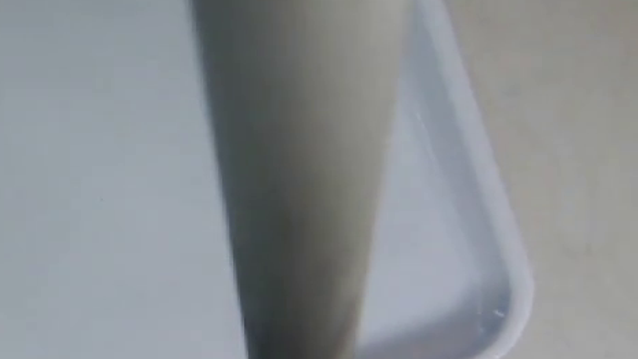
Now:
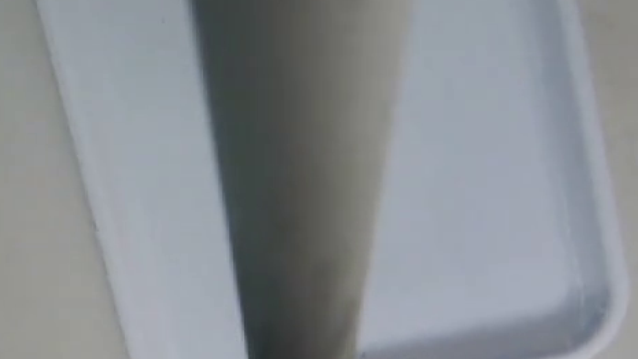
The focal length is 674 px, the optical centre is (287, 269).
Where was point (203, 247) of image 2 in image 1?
[39, 303]
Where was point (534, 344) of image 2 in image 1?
[435, 354]
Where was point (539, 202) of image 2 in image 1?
[417, 193]
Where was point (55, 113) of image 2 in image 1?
out of view
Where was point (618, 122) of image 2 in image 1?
[494, 84]
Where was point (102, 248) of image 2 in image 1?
out of view
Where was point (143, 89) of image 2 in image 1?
out of view
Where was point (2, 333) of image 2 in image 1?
out of view
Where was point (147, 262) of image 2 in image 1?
out of view
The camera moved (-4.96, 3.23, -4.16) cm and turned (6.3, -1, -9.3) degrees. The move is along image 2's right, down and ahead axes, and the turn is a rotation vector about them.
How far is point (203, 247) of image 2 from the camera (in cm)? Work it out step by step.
Match in image 1: (39, 303)
Lens distortion: small
With the camera's turn undone = (39, 303) rotated by (-6.3, 1, 9.3) degrees = (42, 337)
Parallax in x = 42 - 203 = -161 px
Pixels from centre = 42 - 287 = -245 px
Depth = (focal length * move right - pixels from centre * move ahead) / parallax = (674 * (-4.96) - (-245) * (-4.16)) / (-161) = (-3343.04 - 1019.2) / (-161) = -4362.24 / (-161) = 27.1 cm
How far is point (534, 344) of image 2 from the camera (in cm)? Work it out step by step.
Match in image 1: (435, 354)
Lens distortion: small
With the camera's turn undone = (435, 354) rotated by (-6.3, 1, 9.3) degrees = (429, 455)
Parallax in y = 455 - 344 = 111 px
Pixels from centre = 455 - 269 = 186 px
Depth = (focal length * move down - pixels from centre * move ahead) / parallax = (674 * 3.23 - 186 * (-4.16)) / 111 = (2177.02 - (-773.76)) / 111 = 2950.78 / 111 = 26.6 cm
